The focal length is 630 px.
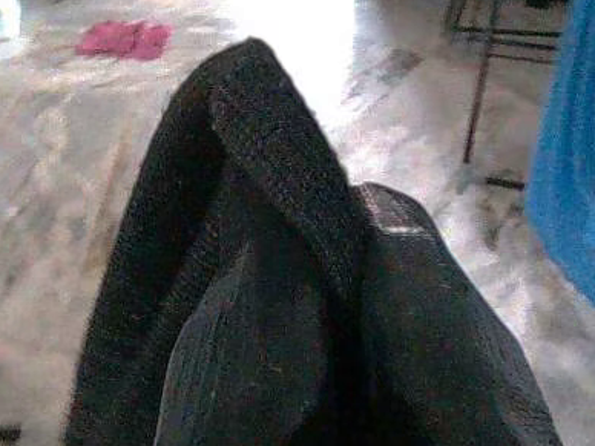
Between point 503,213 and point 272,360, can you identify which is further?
point 503,213

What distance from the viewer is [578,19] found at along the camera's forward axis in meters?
0.93

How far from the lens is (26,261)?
1.11m

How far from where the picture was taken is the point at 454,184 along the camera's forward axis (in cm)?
134.4

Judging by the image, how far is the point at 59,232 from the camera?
1167 mm

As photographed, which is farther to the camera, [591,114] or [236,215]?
[591,114]

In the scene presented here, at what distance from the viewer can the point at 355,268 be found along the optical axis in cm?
7.1

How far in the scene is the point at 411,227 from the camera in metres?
0.08

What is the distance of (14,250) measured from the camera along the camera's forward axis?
1.12m

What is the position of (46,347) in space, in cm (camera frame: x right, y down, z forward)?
(-38.7, 19.1, 98.0)

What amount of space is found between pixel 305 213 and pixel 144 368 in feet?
0.12

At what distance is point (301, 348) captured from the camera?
0.06 meters

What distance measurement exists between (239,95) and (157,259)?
3.5cm

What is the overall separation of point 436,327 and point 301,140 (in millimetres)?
26

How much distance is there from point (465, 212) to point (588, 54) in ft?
1.43

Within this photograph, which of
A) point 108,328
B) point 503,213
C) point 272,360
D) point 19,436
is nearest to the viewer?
point 272,360

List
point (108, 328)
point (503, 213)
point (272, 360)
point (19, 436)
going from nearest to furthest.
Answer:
point (272, 360) → point (108, 328) → point (19, 436) → point (503, 213)

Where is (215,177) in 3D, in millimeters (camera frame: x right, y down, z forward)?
(-12, -7, 93)

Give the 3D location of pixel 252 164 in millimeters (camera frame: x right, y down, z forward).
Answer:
(-5, -7, 72)

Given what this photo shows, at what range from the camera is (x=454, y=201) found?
130.5 centimetres

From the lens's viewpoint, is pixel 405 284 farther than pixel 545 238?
No
